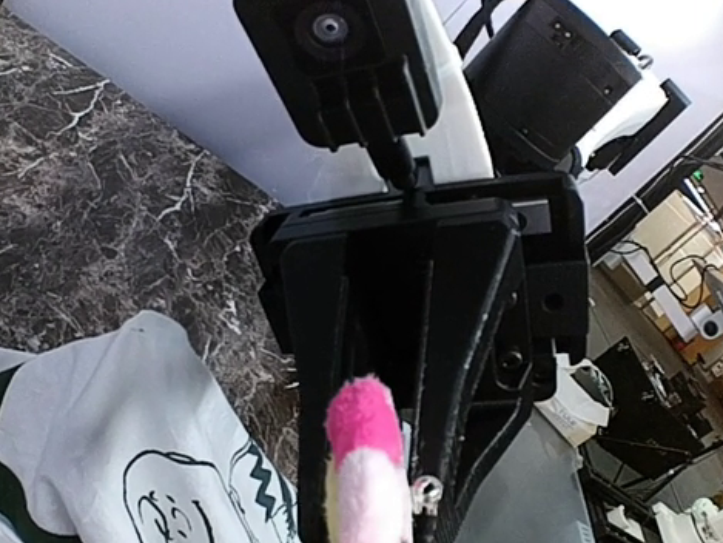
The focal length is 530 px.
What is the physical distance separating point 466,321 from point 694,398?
14.096ft

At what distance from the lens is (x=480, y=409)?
142mm

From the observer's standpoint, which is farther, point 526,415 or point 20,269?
point 20,269

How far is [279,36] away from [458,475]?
0.365ft

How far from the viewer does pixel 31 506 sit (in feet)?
0.635

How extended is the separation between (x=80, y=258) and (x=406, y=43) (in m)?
0.405

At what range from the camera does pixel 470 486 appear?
12.3cm

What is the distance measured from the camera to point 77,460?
0.594ft

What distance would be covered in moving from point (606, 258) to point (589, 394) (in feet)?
0.832

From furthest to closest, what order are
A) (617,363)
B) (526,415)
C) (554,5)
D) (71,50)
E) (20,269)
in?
(617,363) > (71,50) > (20,269) > (554,5) > (526,415)

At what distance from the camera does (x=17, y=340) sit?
0.326 metres

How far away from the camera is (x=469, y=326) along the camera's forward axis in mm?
110

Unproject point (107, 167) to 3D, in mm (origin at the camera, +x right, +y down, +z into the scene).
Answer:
(-277, -117, 527)

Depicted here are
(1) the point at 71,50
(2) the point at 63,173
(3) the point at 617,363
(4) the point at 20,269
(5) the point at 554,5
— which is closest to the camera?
(5) the point at 554,5

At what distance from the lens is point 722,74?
25.35 inches

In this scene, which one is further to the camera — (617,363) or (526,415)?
(617,363)

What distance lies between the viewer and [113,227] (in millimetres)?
475

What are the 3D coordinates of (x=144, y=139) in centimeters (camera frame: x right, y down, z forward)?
(-27.0, -16.8, 61.3)

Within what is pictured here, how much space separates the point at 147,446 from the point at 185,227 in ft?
1.274

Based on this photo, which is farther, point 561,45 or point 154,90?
point 154,90

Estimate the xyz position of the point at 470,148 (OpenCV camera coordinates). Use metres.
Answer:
(0.033, -0.037, 0.155)

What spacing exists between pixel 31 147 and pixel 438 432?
0.529 meters

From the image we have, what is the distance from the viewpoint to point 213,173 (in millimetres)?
669
